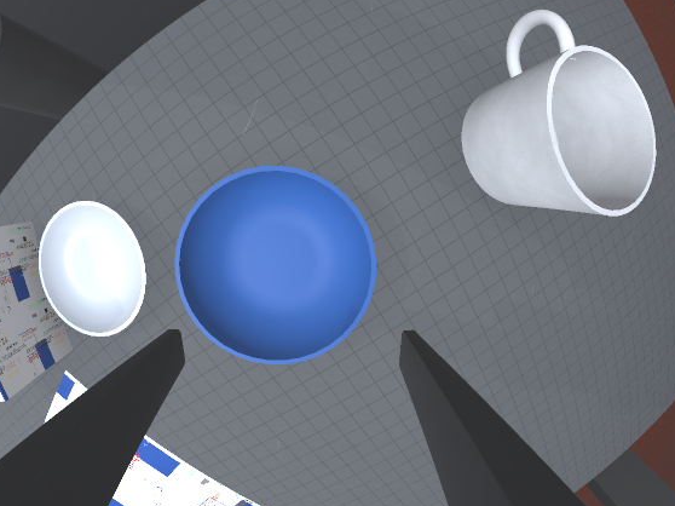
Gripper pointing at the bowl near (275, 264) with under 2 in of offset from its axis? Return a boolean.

True

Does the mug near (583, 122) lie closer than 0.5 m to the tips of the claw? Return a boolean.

True

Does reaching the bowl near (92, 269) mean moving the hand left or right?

Left.

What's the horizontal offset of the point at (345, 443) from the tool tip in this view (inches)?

Right by 1.4 in.

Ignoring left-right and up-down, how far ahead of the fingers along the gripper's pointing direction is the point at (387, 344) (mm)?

114 mm.

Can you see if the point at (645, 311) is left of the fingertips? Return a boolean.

False

